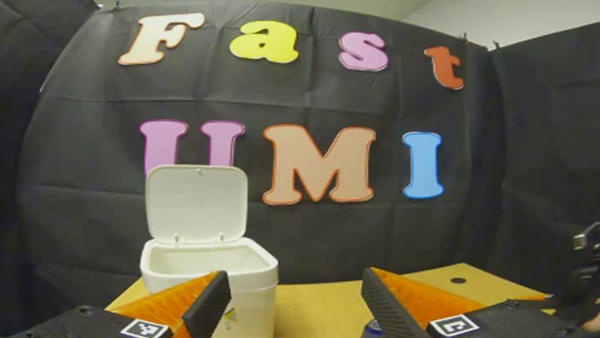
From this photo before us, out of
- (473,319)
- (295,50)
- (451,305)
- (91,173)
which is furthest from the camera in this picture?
(295,50)

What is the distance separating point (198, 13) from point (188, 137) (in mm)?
509

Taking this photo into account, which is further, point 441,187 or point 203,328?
point 441,187

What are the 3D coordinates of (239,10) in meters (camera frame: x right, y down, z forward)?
(-0.206, -0.624, 0.776)

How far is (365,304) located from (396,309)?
65.9 cm

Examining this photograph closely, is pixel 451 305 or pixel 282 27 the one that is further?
pixel 282 27

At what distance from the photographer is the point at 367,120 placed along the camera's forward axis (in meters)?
0.81

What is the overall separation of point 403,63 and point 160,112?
80.9 cm

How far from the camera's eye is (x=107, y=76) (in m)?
0.66

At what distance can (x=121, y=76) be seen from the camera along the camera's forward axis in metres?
0.67

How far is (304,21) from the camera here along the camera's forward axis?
0.81 metres

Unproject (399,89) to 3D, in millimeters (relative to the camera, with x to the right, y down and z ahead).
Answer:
(332, -296, 821)

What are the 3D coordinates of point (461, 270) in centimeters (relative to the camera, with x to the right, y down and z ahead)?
(57.7, 41.2, 77.8)

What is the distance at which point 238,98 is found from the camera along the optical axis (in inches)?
29.37

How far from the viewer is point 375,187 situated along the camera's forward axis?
2.687ft

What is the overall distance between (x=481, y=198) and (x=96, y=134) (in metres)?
1.32

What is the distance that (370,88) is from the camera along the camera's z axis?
82.1 centimetres

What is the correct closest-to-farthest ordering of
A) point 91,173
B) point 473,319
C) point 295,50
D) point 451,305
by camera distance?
point 473,319 < point 451,305 < point 91,173 < point 295,50

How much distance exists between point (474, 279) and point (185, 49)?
49.27 inches

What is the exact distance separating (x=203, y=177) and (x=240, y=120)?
0.33 meters

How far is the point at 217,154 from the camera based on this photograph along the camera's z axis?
73.3cm

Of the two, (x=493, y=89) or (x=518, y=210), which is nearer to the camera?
(x=518, y=210)

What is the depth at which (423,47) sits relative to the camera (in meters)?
0.83
